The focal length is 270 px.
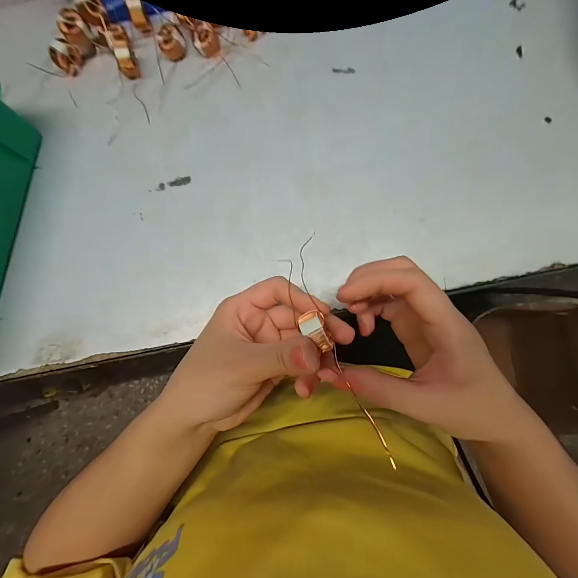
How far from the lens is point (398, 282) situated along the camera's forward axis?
152 millimetres

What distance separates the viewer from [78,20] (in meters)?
0.25

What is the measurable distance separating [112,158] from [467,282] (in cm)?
34.1

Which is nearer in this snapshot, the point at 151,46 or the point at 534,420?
the point at 534,420

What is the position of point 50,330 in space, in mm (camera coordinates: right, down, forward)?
(-214, 37, 242)

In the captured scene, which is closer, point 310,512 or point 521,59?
point 310,512

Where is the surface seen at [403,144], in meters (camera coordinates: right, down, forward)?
(0.112, -0.140, 0.262)

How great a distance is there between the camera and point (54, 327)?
0.791 ft

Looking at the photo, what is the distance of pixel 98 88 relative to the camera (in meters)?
0.27

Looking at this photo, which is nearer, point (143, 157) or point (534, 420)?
point (534, 420)

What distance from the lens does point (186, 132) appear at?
0.26 m

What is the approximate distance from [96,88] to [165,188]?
12.6 cm

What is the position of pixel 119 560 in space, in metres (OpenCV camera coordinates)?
(-0.121, 0.194, 0.192)

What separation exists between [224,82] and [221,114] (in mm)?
30

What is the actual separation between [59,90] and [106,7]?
3.48 inches

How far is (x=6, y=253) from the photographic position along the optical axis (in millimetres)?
249

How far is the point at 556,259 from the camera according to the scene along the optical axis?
222 millimetres

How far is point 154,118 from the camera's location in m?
0.27

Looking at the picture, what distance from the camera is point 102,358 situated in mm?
242

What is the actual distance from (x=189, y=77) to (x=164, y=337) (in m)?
0.25

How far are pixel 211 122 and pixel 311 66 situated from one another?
109 mm
